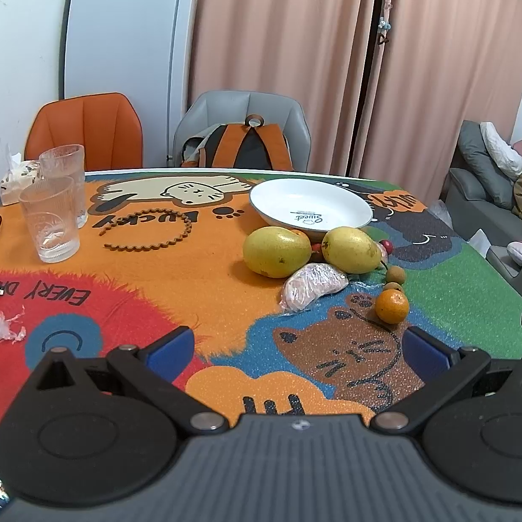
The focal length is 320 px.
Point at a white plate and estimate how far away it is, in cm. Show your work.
Pixel: (313, 207)
Edges: (251, 189), (367, 224)
Apparent span = √((367 − 251)² + (224 − 189)²) = 121 px
Real span ≈ 20.3 cm
Depth = focal length × real span / apparent span = 320 × 20.3 / 121 = 53.7 cm
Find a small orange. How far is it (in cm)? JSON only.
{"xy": [391, 306], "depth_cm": 33.6}
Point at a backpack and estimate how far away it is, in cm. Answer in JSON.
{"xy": [231, 146], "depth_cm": 94.1}
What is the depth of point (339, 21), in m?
1.43
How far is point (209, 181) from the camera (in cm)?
64.1
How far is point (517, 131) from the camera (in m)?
2.12
